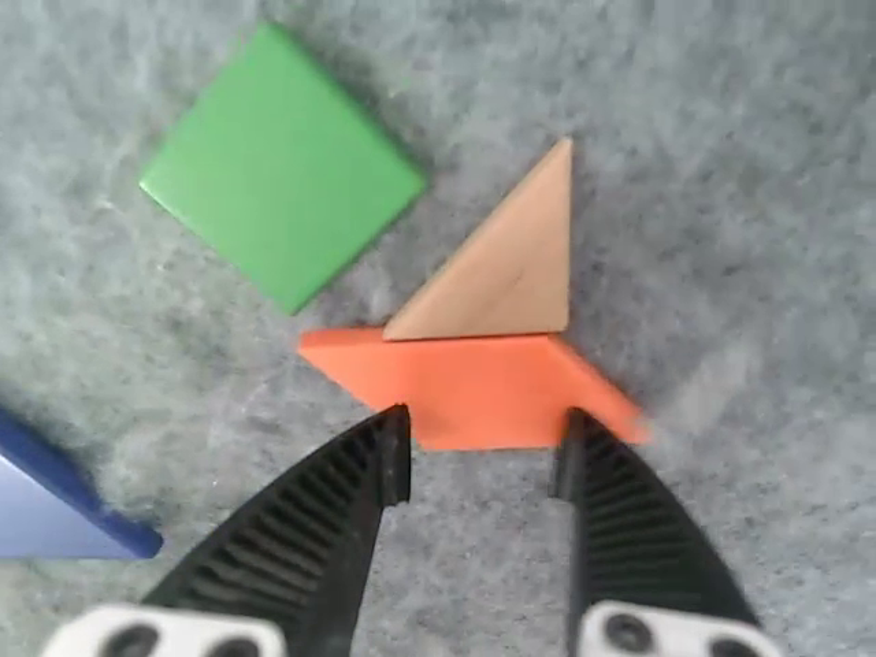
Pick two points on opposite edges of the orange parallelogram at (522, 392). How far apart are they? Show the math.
Actual span ≈ 6.1 cm
Edges: (344, 386), (625, 397)
Apparent span = √((625 - 344)² + (397 - 386)²) = 281 px
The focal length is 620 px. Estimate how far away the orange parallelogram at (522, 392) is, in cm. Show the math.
Distance = focal length × actual span / apparent span = 620 × 6.1 / 281 = 13.5 cm
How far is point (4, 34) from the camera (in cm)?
11.2
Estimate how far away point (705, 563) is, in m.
0.09
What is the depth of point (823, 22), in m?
0.11
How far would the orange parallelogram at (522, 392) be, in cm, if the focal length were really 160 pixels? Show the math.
Distance = focal length × actual span / apparent span = 160 × 6.1 / 281 = 3.5 cm
